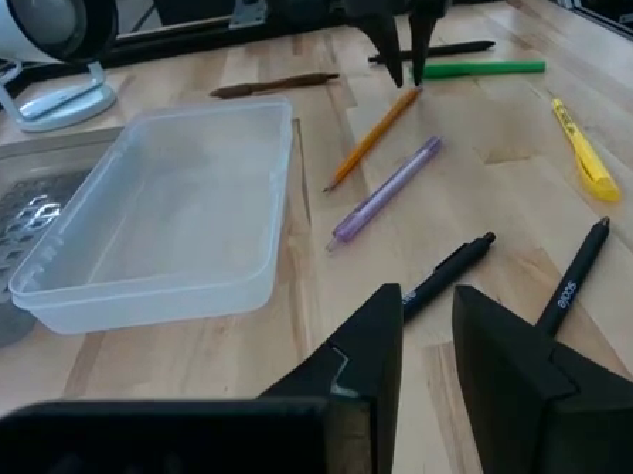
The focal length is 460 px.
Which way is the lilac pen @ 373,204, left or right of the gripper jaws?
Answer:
Left.
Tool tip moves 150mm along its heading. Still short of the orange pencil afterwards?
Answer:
Yes.
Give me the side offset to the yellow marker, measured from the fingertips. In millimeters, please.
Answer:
Right by 133mm.
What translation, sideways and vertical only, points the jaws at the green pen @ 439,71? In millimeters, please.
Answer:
Right by 47mm; up by 41mm.
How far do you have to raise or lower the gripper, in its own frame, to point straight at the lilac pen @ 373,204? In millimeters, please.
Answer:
Down by 40mm.
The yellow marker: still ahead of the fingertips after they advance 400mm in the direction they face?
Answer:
No.
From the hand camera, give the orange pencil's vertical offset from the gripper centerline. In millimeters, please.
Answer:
Up by 18mm.
